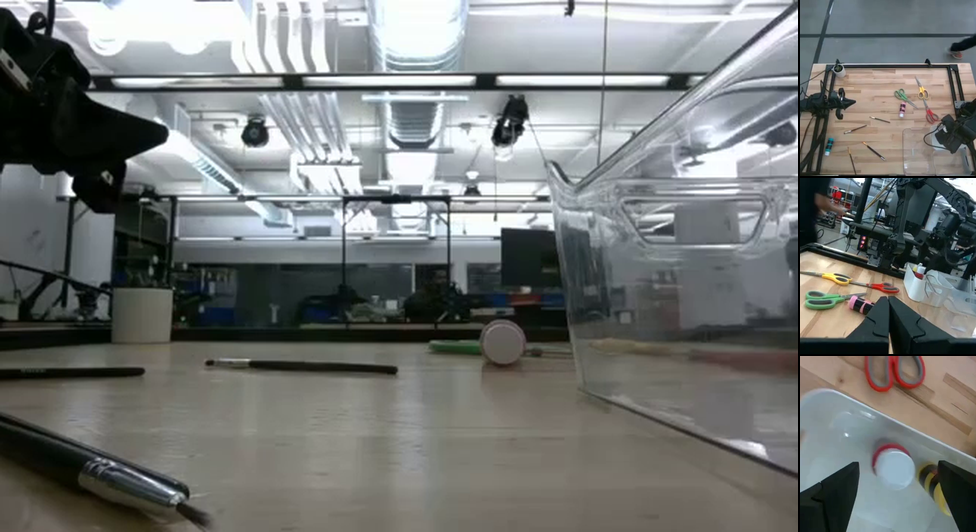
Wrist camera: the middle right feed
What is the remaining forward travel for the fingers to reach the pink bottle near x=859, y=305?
25.7 cm.

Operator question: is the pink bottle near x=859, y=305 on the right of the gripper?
No.

